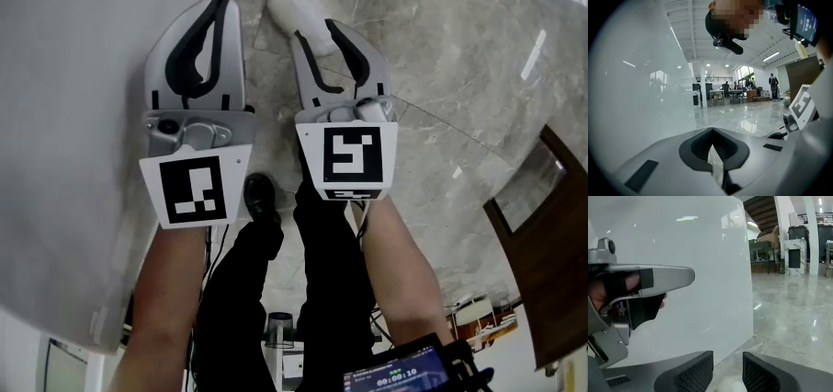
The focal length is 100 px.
Given the tub located at column 682, row 259 and the point at column 754, row 263, the farther one from the lens is the point at column 754, row 263.
Depth-wise, of the point at column 789, row 333 and the point at column 684, row 250, the nearer is the point at column 684, row 250.
The point at column 639, row 334 has a depth from the camera of 0.185 m.
